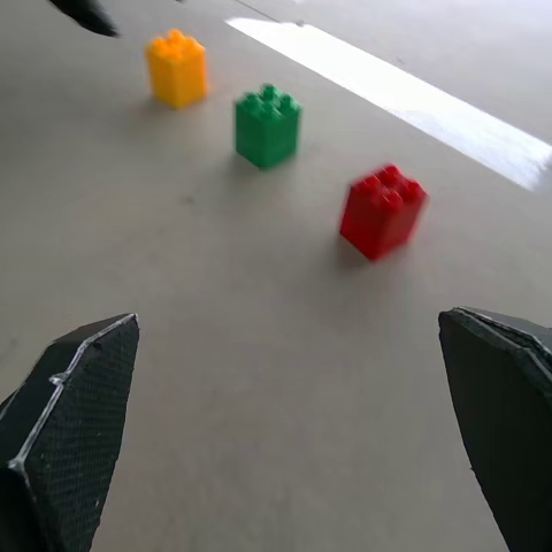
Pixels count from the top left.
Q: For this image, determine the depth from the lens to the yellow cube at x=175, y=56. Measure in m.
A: ~0.31 m.
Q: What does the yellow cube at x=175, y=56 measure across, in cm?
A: ~4 cm.
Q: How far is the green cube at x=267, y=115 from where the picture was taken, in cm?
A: ~27 cm.
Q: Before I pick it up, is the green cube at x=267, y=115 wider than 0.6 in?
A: Yes.
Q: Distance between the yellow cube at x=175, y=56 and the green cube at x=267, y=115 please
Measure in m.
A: ~0.09 m.
